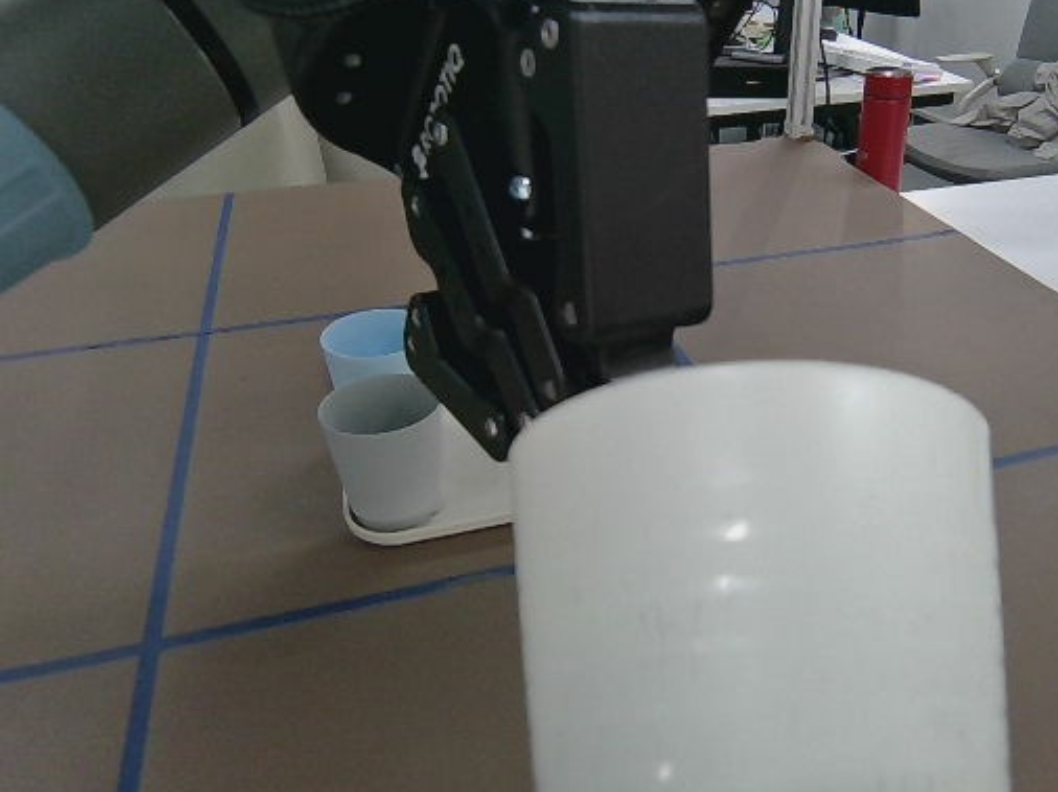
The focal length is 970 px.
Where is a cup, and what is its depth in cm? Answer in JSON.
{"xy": [760, 558], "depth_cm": 14.7}
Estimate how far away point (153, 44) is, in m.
0.282
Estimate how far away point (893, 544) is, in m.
0.151
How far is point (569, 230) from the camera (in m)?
0.189
